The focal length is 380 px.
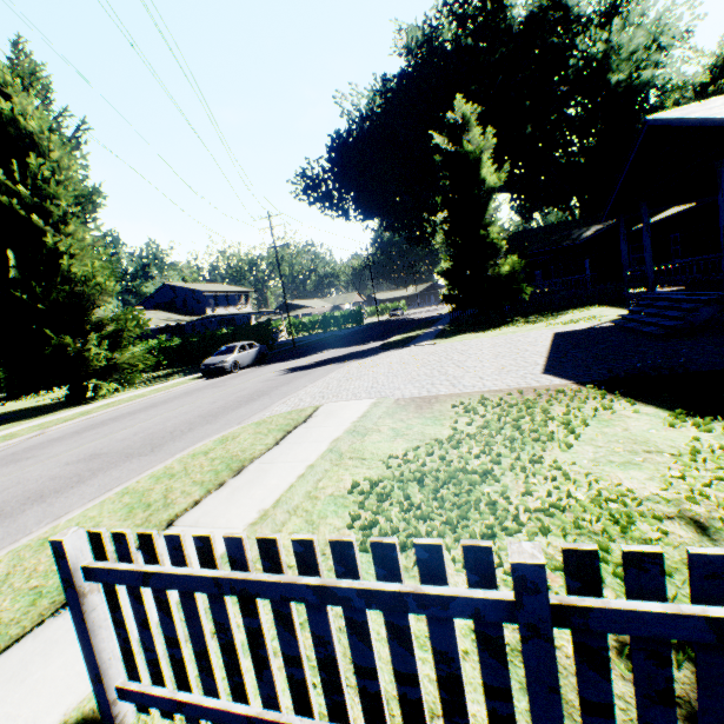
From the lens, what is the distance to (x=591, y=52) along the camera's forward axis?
33364 millimetres

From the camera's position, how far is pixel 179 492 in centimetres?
559

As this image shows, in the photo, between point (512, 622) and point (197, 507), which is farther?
point (197, 507)

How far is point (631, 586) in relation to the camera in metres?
1.37

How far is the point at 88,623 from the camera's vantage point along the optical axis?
7.29ft

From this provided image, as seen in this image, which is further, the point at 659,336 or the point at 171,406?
the point at 171,406

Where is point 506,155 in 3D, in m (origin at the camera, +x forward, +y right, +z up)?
(38.65, 14.86, 21.19)

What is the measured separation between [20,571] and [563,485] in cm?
614

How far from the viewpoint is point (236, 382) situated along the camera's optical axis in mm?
17679

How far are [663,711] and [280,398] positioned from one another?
35.8ft

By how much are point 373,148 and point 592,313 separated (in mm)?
34499

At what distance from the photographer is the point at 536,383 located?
859 centimetres

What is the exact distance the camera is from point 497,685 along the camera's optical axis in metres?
1.60

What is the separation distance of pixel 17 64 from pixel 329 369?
22373mm

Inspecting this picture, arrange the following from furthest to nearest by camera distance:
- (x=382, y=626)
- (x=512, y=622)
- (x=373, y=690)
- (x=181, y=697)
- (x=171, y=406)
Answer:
(x=171, y=406) > (x=382, y=626) > (x=181, y=697) > (x=373, y=690) > (x=512, y=622)

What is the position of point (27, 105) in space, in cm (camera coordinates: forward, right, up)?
(1825, -1650, 1266)

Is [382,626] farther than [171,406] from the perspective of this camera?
No

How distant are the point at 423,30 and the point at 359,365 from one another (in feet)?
156

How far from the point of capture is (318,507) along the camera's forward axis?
15.3 ft

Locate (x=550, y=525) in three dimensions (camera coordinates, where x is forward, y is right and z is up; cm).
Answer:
(387, 191, -166)

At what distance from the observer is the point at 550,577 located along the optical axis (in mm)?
3201

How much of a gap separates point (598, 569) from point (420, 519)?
2704 millimetres

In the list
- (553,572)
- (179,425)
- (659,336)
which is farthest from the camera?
(659,336)
